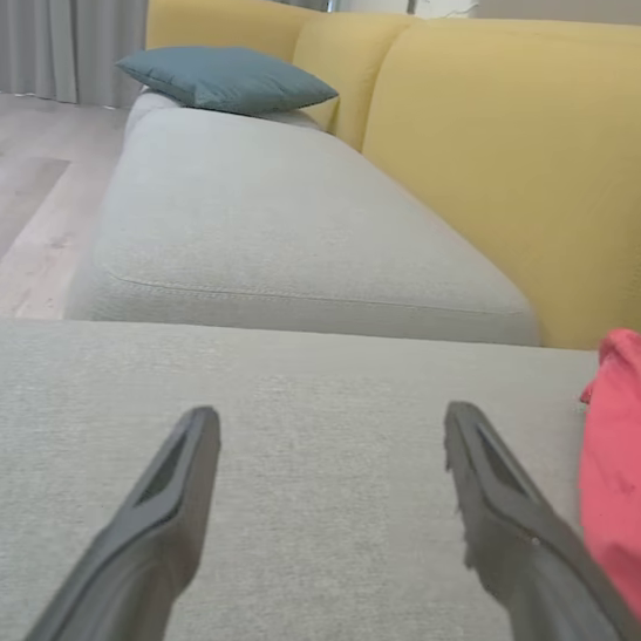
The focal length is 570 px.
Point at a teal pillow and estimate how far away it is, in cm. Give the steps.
Pixel: (231, 80)
Edges: (119, 62), (336, 95)
Span in pixels = √((336 - 119)² + (95 - 62)²) = 219 px
True span ≈ 65.2 cm
Depth = focal length · true span / span in pixels = 570 · 65.2 / 219 = 169.7 cm
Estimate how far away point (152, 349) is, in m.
0.391
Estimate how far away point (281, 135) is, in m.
1.341
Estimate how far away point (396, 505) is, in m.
0.286
